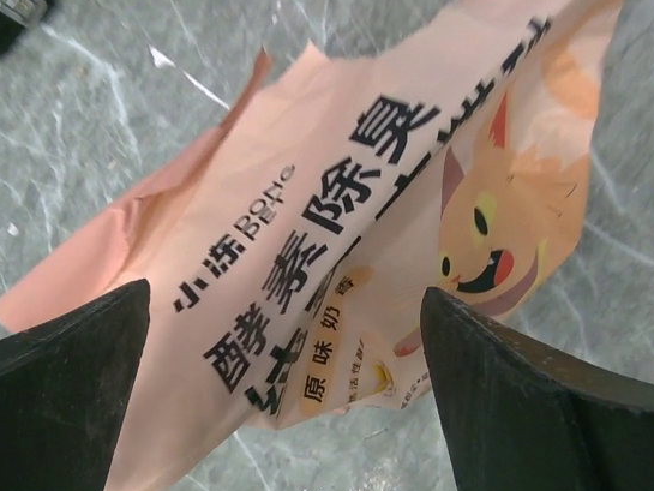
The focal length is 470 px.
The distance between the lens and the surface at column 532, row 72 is 19 cm.
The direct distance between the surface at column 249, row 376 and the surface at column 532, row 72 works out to 16 cm.
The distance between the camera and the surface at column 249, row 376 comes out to 13 cm.
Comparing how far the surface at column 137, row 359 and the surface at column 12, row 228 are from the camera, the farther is the surface at column 12, row 228.
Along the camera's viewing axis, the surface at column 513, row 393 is 9 cm out.
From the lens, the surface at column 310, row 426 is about 31 cm away.
